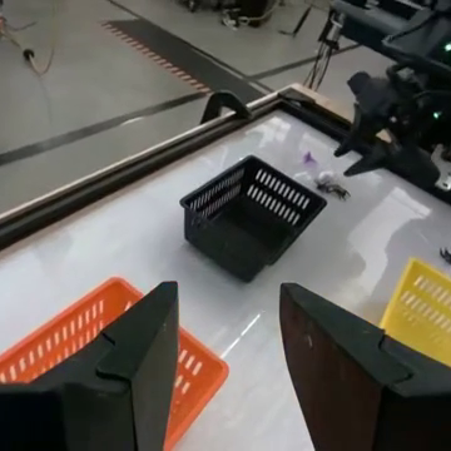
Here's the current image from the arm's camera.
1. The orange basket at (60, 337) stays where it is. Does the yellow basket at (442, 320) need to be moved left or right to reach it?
Left
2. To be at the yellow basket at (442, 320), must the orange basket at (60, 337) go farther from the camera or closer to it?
Farther
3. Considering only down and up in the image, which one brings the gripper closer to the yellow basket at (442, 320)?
Down
